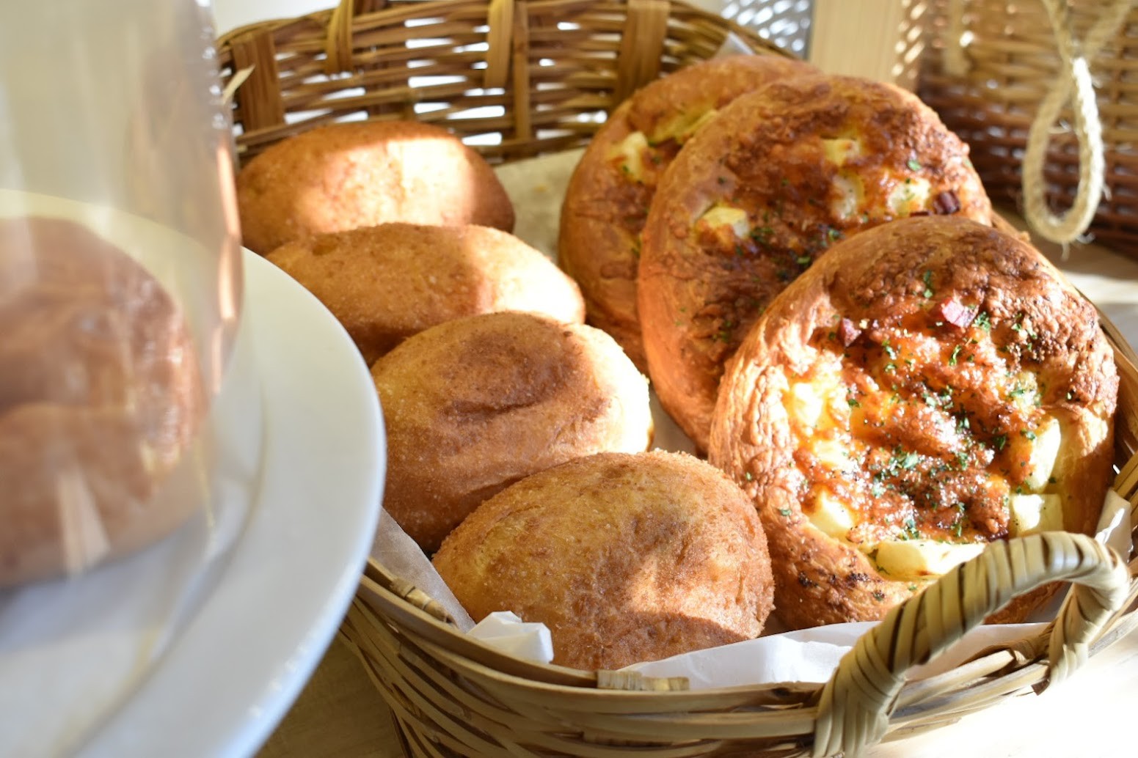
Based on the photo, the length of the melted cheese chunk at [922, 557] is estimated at 2.7 centimeters.
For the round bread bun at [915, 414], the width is 10.7 centimeters.
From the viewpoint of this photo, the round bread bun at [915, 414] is 41.3 centimeters away.
